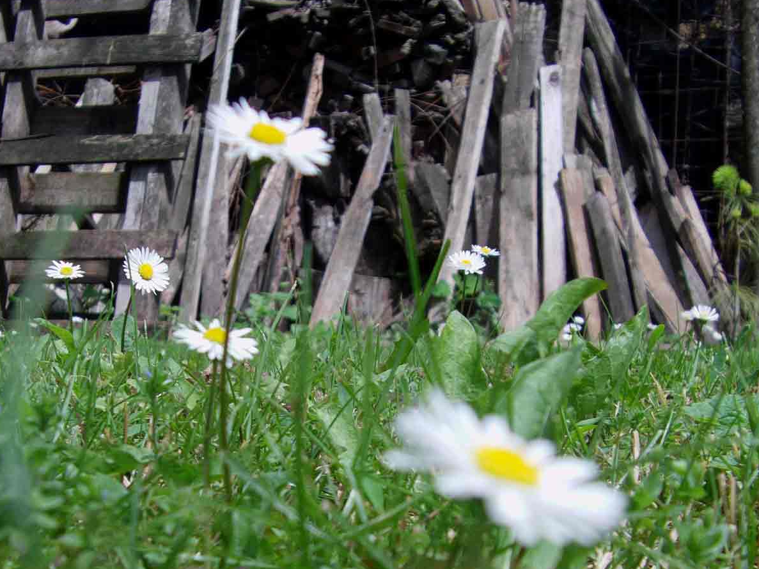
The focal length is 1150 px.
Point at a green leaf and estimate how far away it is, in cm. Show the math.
Pixel: (546, 322)
Edge pixels: (504, 359), (596, 278)
Size in pixels = √((596 - 504)² + (359 - 278)²) = 123 px
True size ≈ 4.2 cm
Depth = focal length × true size / size in pixels = 1150 × 4.2 / 123 = 39.3 cm
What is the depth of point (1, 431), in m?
0.269
